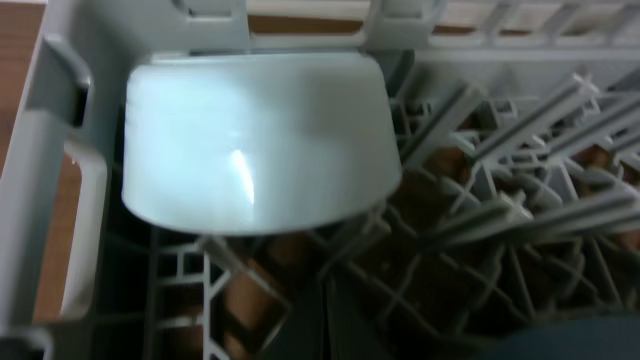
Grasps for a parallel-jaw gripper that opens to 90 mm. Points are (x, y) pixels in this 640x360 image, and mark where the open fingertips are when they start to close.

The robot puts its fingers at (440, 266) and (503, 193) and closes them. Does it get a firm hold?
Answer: Yes

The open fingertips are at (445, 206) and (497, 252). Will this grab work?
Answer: Yes

